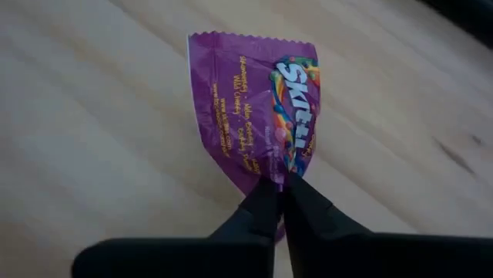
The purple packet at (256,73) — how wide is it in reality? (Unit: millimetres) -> Roughly 51 millimetres
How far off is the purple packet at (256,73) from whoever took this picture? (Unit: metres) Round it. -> Roughly 0.10 metres
